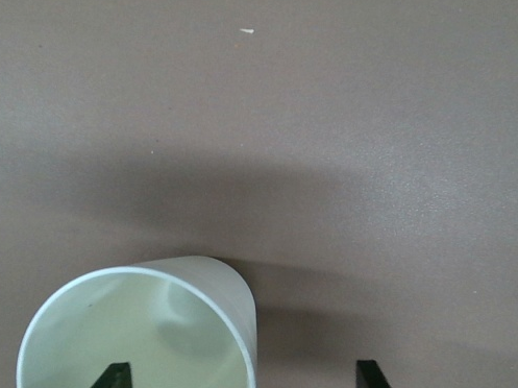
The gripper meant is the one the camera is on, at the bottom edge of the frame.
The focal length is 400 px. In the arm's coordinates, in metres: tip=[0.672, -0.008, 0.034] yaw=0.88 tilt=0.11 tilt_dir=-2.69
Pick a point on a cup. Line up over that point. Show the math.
Cup: pixel (176, 318)
Where the gripper would land: (243, 370)
Gap right in the picture: about -0.039 m
Gap up in the picture: about 0.011 m
Picture right, in the arm's axes = (cos(yaw), sin(yaw)) = (cos(0.88), sin(0.88)) = (0.637, 0.771)
Picture up, in the arm's axes = (-sin(yaw), cos(yaw)) = (-0.771, 0.637)
Move = gap right * picture right + gap up * picture up = -0.039 * (0.637, 0.771) + 0.011 * (-0.771, 0.637) = (-0.033, -0.023) m
Goal = tip + move = (0.672, -0.008) + (-0.033, -0.023) = (0.639, -0.031) m
Distance to move = sqrt((-0.033)^2 + (-0.023)^2) = 0.040 m
Lined up already (within 0.02 m)? 0.040 >= 0.02, so no
